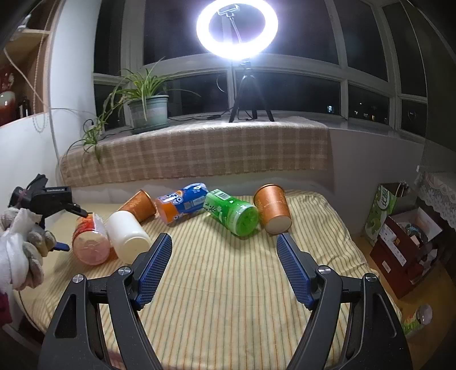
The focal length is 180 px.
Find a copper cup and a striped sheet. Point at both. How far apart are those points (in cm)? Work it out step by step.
Copper cup: pixel (270, 201), depth ~ 32.4 cm
Striped sheet: pixel (224, 307), depth ~ 20.0 cm
Difference in the image plane ~ 16.4 cm
Depth difference = 32.4 - 20.0 = 12.4 cm
Straight-line distance = sqrt(difference in the image plane**2 + depth difference**2) = sqrt(16.4**2 + 12.4**2) = 20.6 cm
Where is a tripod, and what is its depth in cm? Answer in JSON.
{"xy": [249, 78], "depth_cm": 43.7}
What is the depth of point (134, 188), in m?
0.500
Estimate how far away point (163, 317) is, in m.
0.184
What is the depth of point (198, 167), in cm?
46.3
